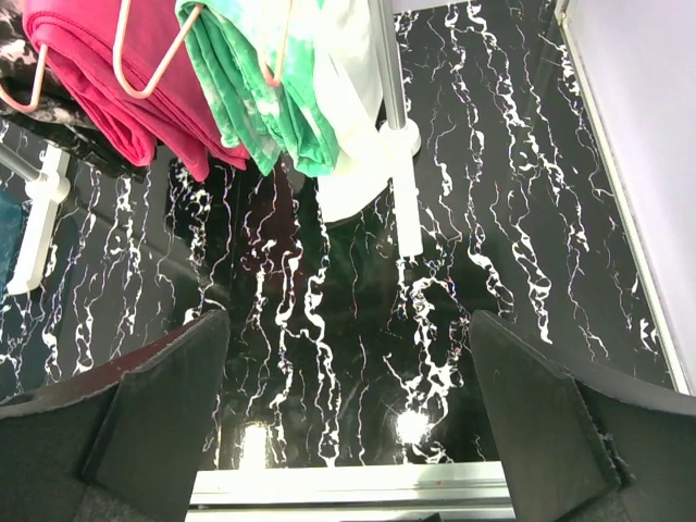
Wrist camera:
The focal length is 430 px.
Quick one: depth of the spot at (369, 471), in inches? 18.5 in
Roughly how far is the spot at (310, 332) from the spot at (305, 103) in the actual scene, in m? 0.281 m
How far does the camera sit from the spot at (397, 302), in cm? 53.6 cm
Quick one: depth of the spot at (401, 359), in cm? 51.0 cm
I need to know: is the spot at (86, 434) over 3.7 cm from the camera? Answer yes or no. yes
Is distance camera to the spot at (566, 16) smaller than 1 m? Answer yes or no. yes
